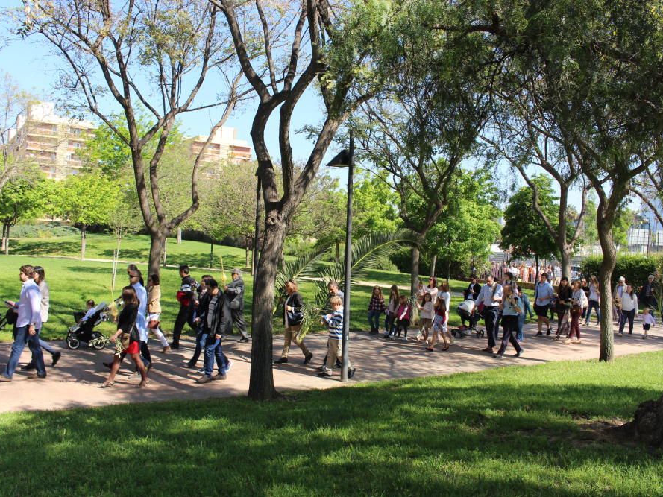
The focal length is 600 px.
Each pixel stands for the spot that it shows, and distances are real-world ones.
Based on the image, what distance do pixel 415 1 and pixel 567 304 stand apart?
412 inches

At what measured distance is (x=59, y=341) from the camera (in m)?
12.7

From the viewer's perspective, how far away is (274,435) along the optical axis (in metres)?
6.01

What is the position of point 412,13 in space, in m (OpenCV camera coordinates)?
(1.13, -3.27, 8.34)

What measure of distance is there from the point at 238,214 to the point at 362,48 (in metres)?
24.9

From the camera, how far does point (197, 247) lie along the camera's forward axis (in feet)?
184

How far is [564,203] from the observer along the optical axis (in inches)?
680

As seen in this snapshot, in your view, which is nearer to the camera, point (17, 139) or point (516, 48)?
point (516, 48)

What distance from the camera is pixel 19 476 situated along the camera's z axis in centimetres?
482

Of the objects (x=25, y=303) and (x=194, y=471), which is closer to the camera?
(x=194, y=471)

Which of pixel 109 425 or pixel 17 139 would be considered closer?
pixel 109 425

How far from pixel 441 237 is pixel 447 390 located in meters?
19.3

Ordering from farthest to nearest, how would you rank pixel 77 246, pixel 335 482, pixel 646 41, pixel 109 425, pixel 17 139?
pixel 77 246 > pixel 17 139 > pixel 646 41 > pixel 109 425 > pixel 335 482

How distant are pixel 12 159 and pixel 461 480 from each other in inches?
1444

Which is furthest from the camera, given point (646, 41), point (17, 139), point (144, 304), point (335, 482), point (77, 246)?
point (77, 246)

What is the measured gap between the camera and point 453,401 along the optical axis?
753 cm

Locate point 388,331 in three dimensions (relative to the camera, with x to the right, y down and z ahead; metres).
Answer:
(1.48, 2.16, 15.68)

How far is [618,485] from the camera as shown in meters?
4.52

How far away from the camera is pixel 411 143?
9170mm

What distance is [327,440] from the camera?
5.77 meters

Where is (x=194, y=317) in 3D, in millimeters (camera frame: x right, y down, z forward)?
(-2912, 1456, 12740)

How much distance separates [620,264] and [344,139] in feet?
74.2

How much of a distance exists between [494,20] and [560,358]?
7.77 meters
